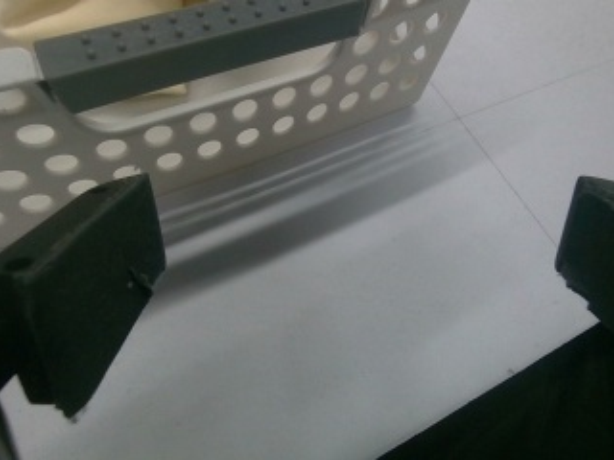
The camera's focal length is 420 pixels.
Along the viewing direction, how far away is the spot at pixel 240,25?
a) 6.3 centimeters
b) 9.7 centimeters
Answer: b) 9.7 centimeters
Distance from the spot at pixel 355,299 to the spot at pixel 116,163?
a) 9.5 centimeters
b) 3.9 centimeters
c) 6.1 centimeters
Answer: a) 9.5 centimeters
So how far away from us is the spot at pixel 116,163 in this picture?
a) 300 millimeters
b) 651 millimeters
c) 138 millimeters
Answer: c) 138 millimeters
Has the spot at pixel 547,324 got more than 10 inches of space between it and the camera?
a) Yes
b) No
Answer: b) No
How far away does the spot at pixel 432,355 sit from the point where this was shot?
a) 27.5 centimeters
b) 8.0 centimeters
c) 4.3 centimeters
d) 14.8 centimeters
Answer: d) 14.8 centimeters
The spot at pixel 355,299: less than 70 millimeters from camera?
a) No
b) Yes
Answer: a) No
